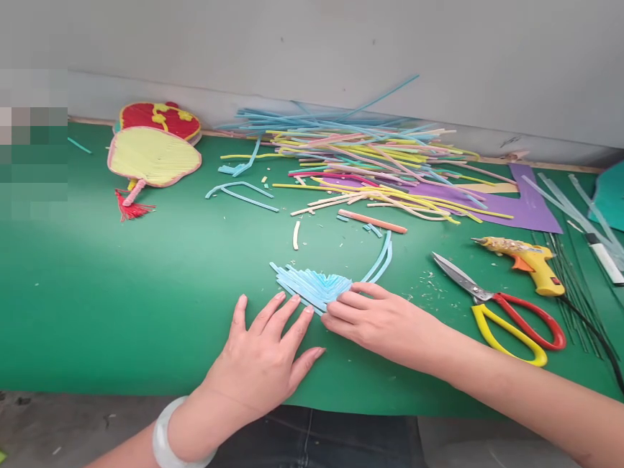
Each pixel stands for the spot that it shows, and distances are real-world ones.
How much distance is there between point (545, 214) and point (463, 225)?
0.610ft

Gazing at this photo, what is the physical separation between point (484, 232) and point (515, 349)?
238mm

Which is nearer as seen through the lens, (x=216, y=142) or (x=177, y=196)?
(x=177, y=196)

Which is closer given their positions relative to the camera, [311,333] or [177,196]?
[311,333]

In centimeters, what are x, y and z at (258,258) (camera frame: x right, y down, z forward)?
(-8.1, 4.9, 33.2)

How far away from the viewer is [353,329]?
225mm

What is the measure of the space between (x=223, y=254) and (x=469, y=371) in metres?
0.323

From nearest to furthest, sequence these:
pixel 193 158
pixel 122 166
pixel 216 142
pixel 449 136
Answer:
pixel 122 166 → pixel 193 158 → pixel 216 142 → pixel 449 136

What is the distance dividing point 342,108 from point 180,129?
32.6 centimetres

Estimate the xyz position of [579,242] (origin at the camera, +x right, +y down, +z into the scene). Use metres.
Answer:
(0.484, 0.021, 0.438)

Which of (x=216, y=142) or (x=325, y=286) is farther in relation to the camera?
(x=216, y=142)

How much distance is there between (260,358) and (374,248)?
0.820 feet

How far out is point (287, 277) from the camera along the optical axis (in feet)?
1.037

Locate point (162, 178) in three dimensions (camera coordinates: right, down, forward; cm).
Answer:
(-27.0, -13.1, 39.5)

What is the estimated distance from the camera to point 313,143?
44.6 cm

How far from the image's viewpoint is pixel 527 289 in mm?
364

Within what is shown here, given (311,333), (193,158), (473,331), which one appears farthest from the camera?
(193,158)

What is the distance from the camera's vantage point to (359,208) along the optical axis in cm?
41.5

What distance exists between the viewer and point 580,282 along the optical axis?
0.383 m

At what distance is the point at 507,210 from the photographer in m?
0.458

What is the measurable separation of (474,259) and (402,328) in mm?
248

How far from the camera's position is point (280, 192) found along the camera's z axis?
0.416 m

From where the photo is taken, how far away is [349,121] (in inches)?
19.12
